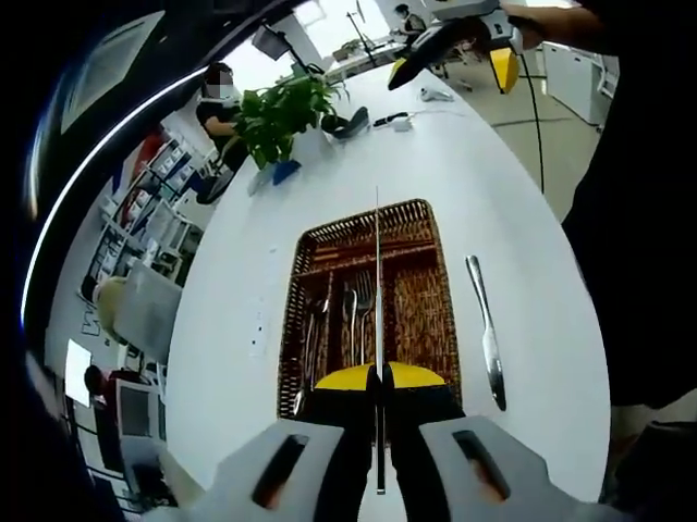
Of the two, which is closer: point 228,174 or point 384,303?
point 384,303

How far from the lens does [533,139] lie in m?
1.234

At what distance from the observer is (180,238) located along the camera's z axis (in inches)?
76.40

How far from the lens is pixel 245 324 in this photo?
0.456 meters

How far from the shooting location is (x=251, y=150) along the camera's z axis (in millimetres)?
557

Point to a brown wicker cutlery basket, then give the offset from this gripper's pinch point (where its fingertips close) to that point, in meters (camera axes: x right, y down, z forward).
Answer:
(365, 215), offset (-0.004, -0.139, 0.269)

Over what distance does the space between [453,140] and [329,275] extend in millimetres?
437

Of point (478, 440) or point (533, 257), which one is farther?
point (533, 257)

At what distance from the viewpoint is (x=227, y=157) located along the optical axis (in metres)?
1.151

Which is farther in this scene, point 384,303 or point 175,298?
point 175,298

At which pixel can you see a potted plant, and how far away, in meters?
[279, 107], 0.467 meters

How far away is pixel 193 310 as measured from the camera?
606 millimetres

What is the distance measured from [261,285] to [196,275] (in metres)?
0.478

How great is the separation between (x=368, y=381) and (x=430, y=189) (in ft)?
1.341

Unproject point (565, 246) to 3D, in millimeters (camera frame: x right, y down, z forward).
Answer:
(309, -32, 260)

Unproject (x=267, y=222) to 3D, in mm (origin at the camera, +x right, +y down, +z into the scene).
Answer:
(-303, -131, 625)

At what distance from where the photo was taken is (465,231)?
35.1 centimetres

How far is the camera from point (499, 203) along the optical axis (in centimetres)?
34.7

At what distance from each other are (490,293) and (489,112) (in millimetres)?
2173

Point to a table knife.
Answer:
[377, 272]
